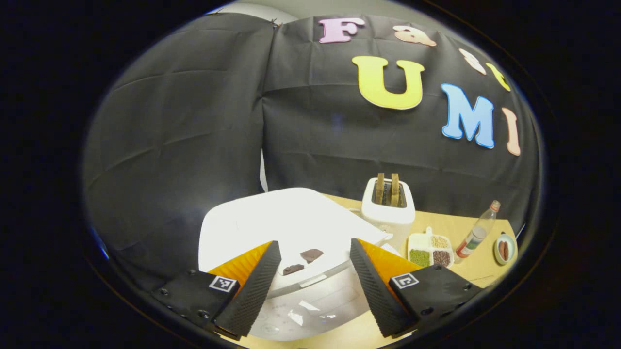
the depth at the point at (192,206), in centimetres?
about 51.1 cm
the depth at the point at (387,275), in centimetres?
about 7.1 cm
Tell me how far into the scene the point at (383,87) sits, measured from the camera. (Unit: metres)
about 0.468 m
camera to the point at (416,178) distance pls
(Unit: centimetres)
about 57.7 cm
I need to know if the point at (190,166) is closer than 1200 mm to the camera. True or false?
true
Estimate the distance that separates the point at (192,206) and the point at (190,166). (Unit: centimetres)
about 19.6 cm
